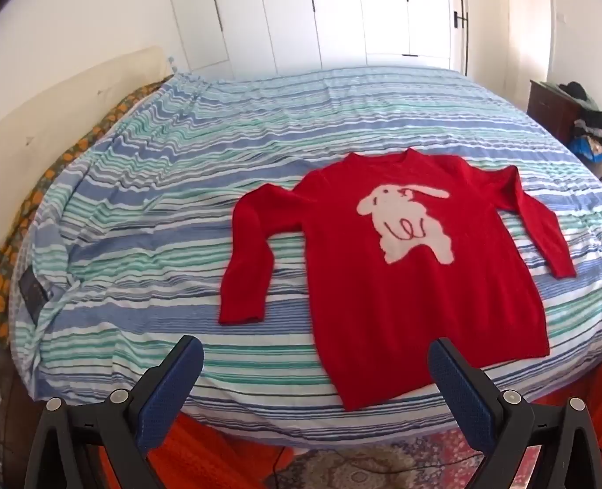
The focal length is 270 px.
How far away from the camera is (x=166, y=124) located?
2.786ft

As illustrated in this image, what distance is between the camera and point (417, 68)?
1.276 meters

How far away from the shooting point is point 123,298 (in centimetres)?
40.2

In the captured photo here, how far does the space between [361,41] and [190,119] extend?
1714 millimetres

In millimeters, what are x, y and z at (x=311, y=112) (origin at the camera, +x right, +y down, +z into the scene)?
(32, -451, 847)

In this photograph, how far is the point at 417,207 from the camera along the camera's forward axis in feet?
1.421

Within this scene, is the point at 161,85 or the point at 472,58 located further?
the point at 472,58

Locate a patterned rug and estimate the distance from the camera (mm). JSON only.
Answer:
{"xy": [361, 475], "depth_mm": 480}

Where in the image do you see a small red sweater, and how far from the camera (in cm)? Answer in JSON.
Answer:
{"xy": [387, 273], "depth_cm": 34.2}

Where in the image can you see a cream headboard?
(32, 146)

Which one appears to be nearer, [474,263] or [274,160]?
[474,263]

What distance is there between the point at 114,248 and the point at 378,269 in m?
0.543

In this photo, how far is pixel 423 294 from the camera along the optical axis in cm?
30.6

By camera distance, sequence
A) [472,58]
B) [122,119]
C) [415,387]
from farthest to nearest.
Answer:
[472,58]
[122,119]
[415,387]

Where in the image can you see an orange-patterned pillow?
(23, 216)

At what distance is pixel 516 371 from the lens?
0.700ft

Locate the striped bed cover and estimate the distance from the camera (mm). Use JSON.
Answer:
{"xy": [163, 181], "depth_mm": 653}

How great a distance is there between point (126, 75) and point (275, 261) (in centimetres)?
134.4

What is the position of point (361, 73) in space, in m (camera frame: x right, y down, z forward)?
(0.304, -0.909, 1.195)

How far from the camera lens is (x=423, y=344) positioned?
0.865ft

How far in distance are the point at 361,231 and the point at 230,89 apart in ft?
4.211

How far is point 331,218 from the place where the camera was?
44.3 centimetres
